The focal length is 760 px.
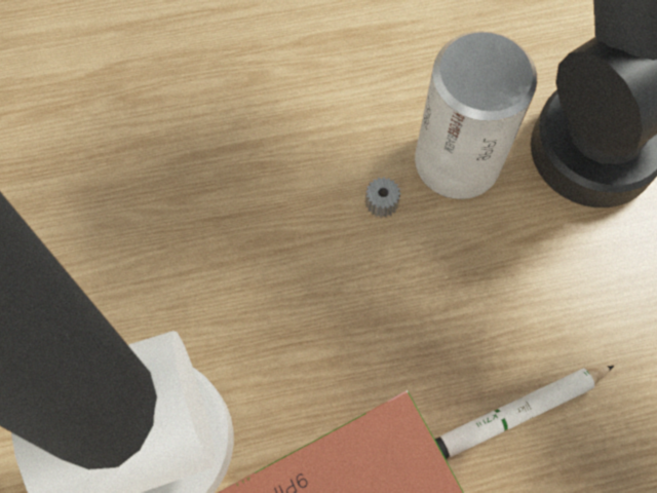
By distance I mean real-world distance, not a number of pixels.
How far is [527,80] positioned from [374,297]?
0.600 feet

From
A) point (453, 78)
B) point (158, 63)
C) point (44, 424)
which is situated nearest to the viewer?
point (44, 424)

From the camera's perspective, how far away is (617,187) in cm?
53.7

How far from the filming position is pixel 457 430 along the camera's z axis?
497 millimetres

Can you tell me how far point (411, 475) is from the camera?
424 millimetres

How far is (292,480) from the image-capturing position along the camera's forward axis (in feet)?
1.391

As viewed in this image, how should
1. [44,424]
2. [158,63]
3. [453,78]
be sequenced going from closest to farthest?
[44,424]
[453,78]
[158,63]

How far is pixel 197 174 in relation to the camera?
58.1cm

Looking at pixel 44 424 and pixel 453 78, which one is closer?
pixel 44 424

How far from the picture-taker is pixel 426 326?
0.536 m

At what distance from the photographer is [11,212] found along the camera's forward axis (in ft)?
0.771

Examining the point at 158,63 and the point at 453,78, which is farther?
the point at 158,63

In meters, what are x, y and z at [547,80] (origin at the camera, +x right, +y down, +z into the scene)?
(0.177, -0.134, 0.609)

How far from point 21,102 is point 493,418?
0.429 m

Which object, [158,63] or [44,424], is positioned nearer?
[44,424]

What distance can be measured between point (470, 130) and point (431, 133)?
4.0cm

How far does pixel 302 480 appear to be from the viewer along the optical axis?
0.424 m

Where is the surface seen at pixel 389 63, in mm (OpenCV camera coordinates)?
(50, -149, 616)

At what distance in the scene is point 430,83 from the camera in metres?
0.483

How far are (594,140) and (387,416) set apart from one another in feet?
0.757

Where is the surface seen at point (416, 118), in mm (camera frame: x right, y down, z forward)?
(69, -101, 597)

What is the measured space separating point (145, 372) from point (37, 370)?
114 millimetres

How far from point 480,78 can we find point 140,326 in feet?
0.936
